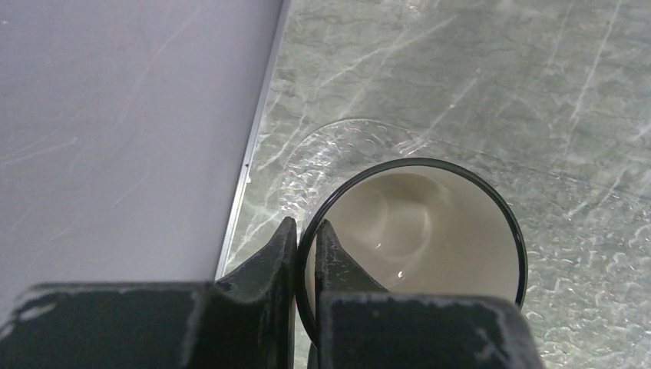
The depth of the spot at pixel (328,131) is 23.4 centimeters.
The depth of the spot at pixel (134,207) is 19.2 centimeters.
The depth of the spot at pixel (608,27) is 18.2 centimeters.
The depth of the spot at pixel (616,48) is 18.3 centimeters.
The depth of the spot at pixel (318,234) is 12.0 centimeters.
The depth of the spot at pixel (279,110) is 24.1 centimeters.
